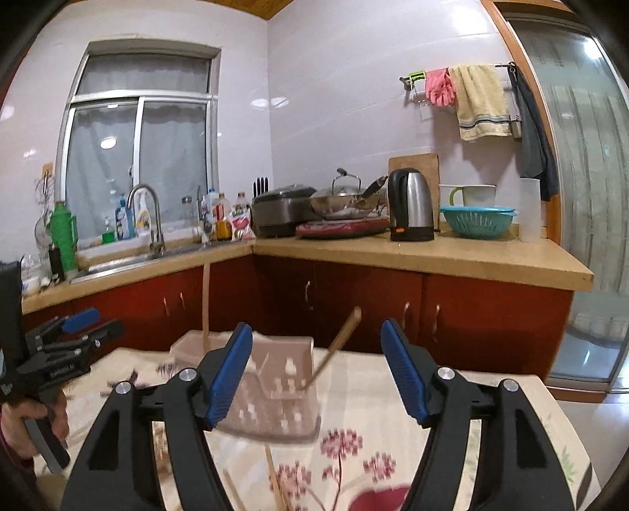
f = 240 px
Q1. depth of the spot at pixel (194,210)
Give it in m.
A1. 1.352 m.

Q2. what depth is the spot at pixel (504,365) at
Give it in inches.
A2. 15.8 in.

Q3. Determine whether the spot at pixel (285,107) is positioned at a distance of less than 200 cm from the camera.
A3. Yes.

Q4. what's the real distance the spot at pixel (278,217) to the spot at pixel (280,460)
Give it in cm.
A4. 96.4 cm.

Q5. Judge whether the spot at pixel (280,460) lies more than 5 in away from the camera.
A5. Yes.

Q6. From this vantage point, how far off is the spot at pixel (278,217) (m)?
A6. 1.070 m.

